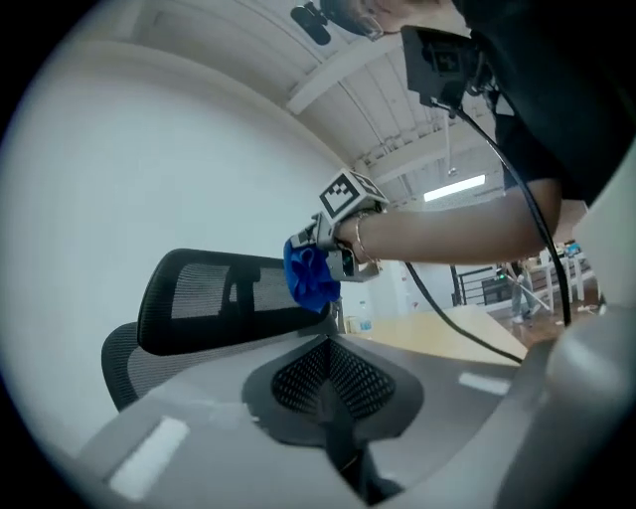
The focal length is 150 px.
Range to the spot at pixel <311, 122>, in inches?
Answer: Roughly 59.2 inches.
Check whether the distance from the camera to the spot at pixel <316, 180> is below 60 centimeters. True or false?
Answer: False.
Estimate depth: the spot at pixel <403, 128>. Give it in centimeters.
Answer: Roughly 165.1 centimeters.
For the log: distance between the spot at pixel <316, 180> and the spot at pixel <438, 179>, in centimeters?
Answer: Roughly 315.6 centimeters.
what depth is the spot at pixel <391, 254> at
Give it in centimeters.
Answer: Roughly 17.4 centimeters.
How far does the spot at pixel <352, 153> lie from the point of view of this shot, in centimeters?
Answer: Roughly 209.3 centimeters.
